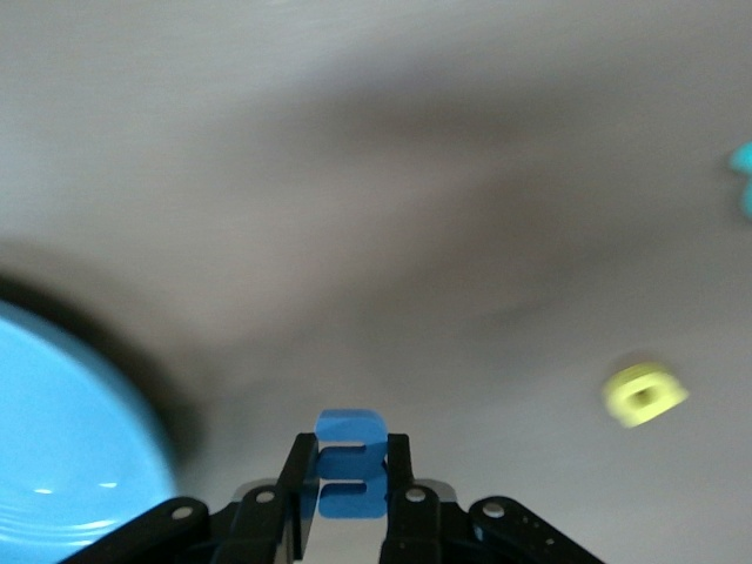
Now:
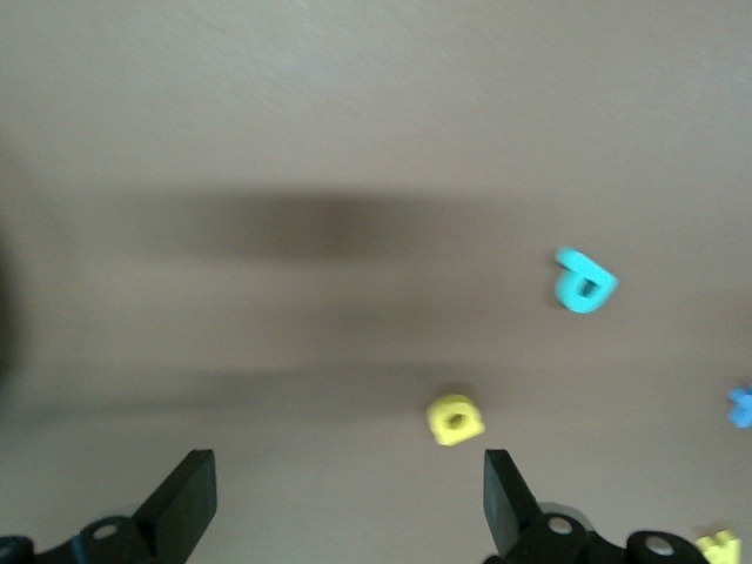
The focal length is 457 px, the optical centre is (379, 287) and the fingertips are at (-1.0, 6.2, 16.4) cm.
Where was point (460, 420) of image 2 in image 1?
[648, 394]
